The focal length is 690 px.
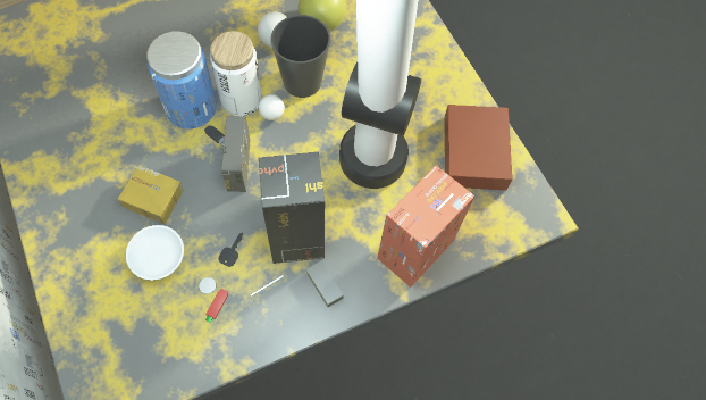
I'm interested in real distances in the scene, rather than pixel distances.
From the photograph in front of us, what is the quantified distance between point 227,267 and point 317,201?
0.234 m

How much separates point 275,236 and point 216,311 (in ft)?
0.480

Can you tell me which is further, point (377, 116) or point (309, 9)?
point (309, 9)

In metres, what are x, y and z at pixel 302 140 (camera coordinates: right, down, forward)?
(-0.078, -0.092, 1.053)

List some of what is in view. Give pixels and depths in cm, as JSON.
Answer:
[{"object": "plug", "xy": [217, 305], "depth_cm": 93.4}, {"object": "cup", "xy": [301, 46], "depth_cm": 106.7}, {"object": "block", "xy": [325, 283], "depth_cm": 94.3}, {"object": "box", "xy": [151, 194], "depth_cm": 97.2}]

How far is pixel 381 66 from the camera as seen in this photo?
733 mm

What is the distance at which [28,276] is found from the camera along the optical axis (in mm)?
1106

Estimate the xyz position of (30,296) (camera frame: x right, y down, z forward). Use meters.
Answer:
(-0.515, 0.154, 1.071)

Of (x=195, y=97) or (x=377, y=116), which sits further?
(x=195, y=97)

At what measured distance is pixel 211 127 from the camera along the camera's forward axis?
1.048 m

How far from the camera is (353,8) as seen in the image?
116.4 centimetres

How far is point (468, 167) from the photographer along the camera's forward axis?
3.290ft

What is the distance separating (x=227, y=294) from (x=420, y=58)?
19.49 inches

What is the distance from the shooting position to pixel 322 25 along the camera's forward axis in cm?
101.0

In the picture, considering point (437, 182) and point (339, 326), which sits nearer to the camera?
point (437, 182)

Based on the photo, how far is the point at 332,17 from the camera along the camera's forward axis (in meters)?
1.089

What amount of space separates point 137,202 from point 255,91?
24.0 centimetres

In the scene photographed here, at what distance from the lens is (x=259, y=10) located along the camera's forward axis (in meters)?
1.155
